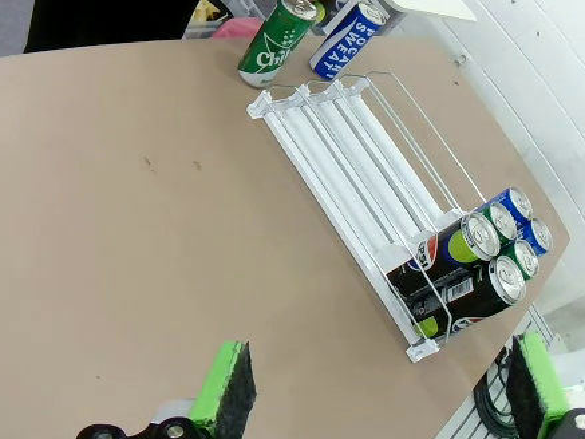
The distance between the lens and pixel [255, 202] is 21 inches.
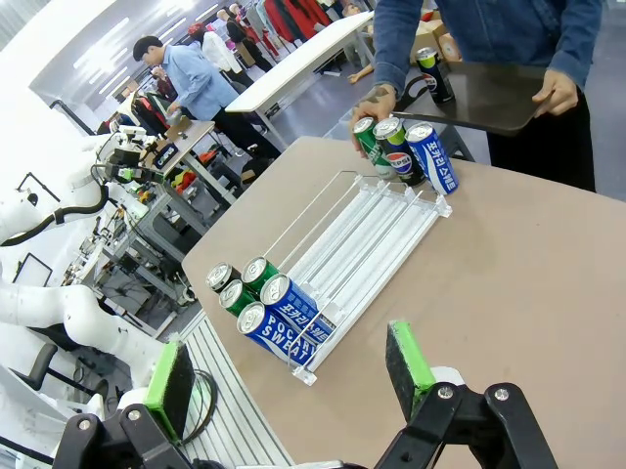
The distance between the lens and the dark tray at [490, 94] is 26 inches.
